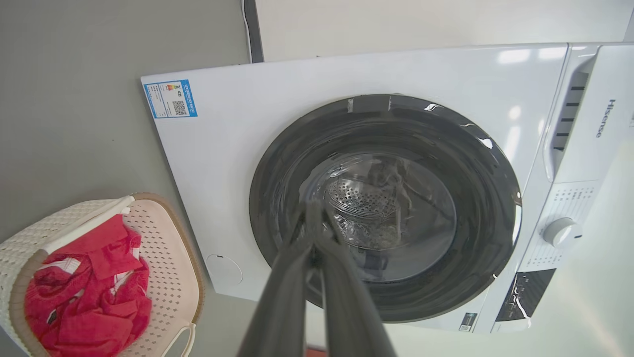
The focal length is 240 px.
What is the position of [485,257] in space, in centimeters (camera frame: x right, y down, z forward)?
(30.6, 12.1, 43.2)

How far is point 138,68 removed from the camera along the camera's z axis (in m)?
0.476

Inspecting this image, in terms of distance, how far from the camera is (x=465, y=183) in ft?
1.321

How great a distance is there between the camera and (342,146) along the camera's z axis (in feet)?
1.431

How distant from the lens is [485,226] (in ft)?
1.366

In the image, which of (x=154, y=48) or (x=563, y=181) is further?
(x=154, y=48)

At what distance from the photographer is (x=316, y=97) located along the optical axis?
417 millimetres

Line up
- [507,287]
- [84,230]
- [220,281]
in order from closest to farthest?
[84,230], [507,287], [220,281]

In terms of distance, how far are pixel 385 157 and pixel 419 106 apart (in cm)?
11.2

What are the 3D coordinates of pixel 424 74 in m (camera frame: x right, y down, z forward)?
(0.167, -0.179, 0.372)

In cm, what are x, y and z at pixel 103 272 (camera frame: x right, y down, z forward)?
(-34.9, 13.5, 38.4)

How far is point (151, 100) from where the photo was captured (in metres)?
0.481

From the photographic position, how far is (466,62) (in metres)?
0.353

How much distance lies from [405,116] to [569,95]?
0.781 feet

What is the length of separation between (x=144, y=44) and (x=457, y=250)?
0.747 meters

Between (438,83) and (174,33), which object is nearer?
(438,83)

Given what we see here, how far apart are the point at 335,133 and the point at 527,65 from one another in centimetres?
29.7

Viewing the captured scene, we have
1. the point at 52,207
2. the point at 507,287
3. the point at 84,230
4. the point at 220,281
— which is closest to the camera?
the point at 84,230

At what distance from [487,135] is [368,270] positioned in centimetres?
35.4

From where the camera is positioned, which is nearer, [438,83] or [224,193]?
[438,83]

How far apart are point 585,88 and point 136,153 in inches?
30.51

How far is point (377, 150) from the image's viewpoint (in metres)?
0.433

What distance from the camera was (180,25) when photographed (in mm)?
572
